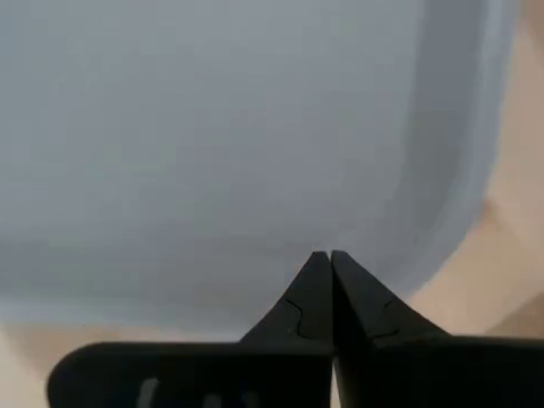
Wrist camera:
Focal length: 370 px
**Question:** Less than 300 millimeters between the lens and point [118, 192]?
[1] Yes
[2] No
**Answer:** [1] Yes

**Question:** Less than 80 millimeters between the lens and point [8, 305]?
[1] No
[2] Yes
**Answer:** [1] No

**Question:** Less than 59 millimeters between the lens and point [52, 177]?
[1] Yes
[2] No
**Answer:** [2] No

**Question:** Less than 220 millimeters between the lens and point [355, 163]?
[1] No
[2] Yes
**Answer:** [2] Yes

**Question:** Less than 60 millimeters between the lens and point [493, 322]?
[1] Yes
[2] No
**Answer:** [2] No

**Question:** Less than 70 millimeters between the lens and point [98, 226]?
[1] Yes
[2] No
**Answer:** [2] No

